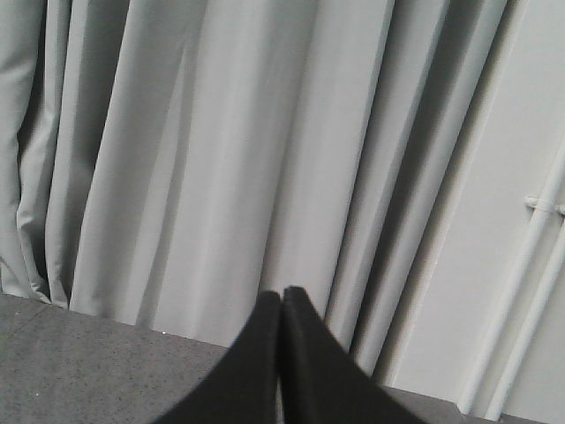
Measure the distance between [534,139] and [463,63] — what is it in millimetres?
150

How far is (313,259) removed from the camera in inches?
26.49

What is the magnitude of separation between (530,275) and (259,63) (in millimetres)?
509

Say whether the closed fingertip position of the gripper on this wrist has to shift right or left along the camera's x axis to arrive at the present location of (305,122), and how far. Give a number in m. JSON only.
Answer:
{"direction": "right", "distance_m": 0.029}

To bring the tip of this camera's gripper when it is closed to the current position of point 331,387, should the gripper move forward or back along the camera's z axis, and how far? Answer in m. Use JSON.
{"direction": "back", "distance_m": 0.046}

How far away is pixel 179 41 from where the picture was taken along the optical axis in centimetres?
63.1

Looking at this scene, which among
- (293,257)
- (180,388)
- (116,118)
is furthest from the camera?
(293,257)

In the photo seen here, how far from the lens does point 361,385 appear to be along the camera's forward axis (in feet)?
0.23

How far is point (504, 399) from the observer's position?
27.35 inches

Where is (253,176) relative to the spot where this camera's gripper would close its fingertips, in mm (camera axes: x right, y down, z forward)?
(-48, -71, 524)

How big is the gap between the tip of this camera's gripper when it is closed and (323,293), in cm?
57.5

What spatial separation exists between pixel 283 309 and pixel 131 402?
522 millimetres

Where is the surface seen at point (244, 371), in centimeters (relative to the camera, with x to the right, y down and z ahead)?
(-0.7, 2.9, 7.6)

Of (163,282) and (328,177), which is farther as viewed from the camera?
(163,282)

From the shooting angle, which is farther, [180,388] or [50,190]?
[50,190]

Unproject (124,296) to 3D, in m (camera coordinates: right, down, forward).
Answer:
(-0.263, 0.153, 0.710)

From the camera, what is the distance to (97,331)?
0.65 m

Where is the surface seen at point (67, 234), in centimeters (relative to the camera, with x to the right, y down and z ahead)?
(-33.1, 4.8, 66.0)

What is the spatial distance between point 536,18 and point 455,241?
330 millimetres

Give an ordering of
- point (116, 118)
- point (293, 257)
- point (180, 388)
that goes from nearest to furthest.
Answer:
1. point (180, 388)
2. point (116, 118)
3. point (293, 257)

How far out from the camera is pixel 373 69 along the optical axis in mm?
611

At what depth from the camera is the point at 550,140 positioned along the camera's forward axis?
2.052ft

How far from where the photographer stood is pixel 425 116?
644mm

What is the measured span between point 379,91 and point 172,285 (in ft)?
1.46

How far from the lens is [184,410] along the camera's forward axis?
65 millimetres

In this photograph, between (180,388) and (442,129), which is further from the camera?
(442,129)

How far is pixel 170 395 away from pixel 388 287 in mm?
356
